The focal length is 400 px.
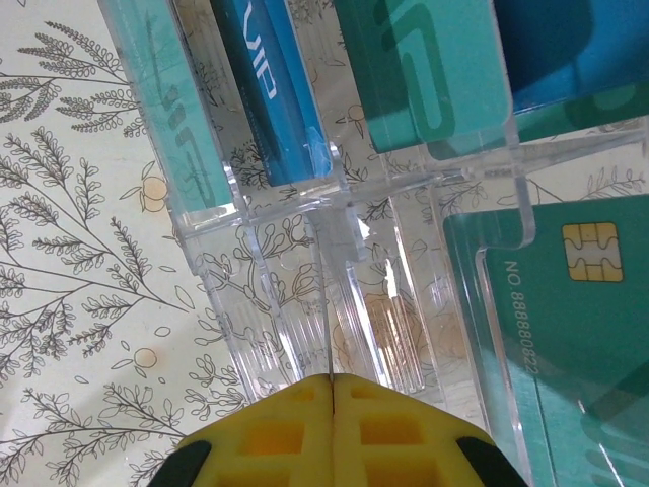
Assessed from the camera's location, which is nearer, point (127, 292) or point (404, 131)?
point (404, 131)

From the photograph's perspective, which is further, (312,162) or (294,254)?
(294,254)

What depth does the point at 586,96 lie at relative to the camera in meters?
0.061

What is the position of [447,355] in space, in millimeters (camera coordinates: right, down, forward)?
(50, 46, 163)

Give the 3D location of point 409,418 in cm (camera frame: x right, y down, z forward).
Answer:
(1.5, 3.2, 7.1)

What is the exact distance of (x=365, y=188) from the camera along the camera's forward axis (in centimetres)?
15.4

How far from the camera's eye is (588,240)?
6.9 cm

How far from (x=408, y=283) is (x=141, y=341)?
0.111 m

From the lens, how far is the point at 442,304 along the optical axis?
0.158 metres

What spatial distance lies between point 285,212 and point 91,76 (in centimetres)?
8.5

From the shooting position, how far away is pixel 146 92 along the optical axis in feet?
0.434

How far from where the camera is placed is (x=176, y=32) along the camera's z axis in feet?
0.314

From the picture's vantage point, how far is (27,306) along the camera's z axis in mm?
154

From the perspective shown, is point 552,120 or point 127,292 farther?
point 127,292

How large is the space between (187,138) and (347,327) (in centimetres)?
9.6

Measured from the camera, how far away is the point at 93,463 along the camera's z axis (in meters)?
0.168

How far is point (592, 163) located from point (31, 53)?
8.53 inches
